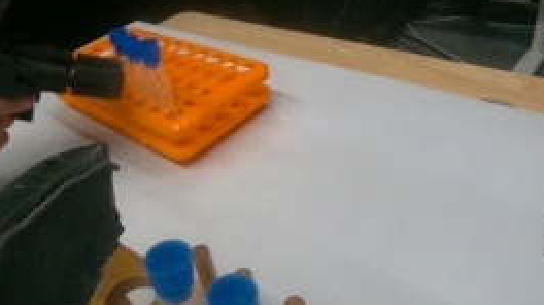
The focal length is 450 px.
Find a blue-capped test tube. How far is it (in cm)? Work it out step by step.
Position in the image: (170, 268)
Endpoints: (160, 302), (195, 290)
Size in pixels = sqrt((195 - 160)^2 + (302 - 290)^2) = 37 px
Physical size: about 1.3 cm
Distance = focal length * physical size / size in pixels = 450 * 1.3 / 37 = 15.8 cm
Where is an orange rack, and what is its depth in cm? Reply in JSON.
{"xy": [221, 91], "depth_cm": 40.1}
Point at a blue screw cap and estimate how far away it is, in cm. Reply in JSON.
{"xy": [233, 293], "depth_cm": 14.1}
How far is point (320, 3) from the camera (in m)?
1.641
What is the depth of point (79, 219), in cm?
7.6
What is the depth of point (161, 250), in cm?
15.7
